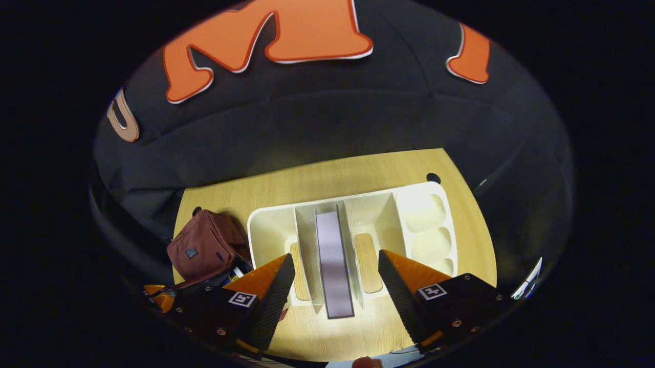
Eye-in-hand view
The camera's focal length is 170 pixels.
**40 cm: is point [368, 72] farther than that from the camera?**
No

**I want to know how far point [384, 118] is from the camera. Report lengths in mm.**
334 mm

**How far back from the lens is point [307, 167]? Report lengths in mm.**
528 mm

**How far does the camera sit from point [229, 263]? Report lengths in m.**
0.284 m

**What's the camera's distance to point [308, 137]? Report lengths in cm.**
37.6 cm

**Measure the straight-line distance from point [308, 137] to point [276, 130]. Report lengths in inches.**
3.2 in

